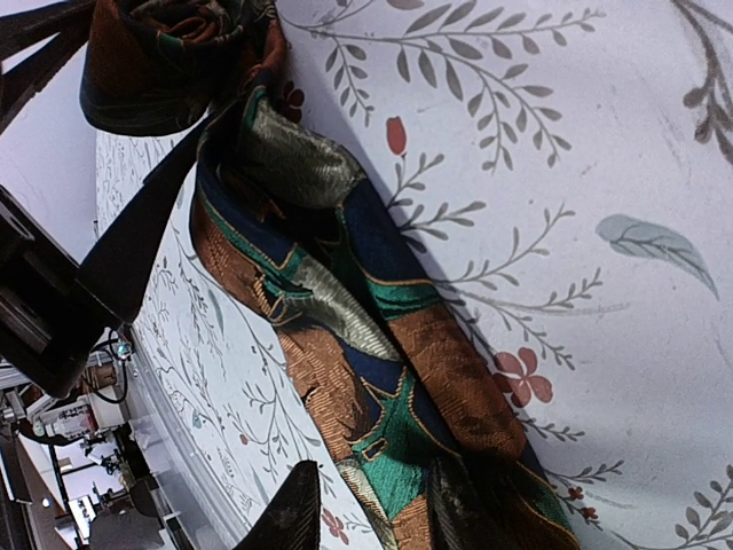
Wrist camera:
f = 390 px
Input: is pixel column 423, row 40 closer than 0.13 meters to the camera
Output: Yes
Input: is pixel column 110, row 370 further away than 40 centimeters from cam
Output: Yes
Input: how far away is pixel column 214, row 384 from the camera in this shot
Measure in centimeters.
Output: About 21.6 centimeters.
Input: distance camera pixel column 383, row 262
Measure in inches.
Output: The camera is 3.5 inches from pixel column 383, row 262.
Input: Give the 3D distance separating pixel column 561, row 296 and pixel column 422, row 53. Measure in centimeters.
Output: Around 6.1 centimeters, point to point.
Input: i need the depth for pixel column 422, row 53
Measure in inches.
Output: Approximately 3.2 inches.
